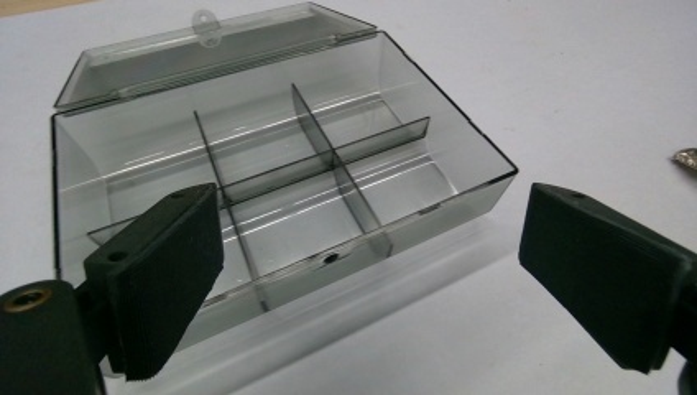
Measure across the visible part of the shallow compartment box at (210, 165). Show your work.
Real size ≈ 18.1 cm
Edge pixels: (57, 233), (423, 72)
Apparent size = √((423 − 57)² + (233 − 72)²) = 400 px
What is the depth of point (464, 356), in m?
0.15
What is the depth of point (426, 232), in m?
0.16
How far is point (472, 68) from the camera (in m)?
0.27
